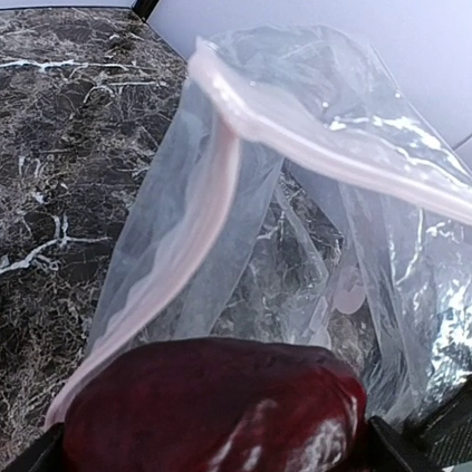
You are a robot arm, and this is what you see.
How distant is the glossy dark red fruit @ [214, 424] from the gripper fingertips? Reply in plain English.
The distance from the fingertips to the glossy dark red fruit @ [214, 424] is 3.5cm.
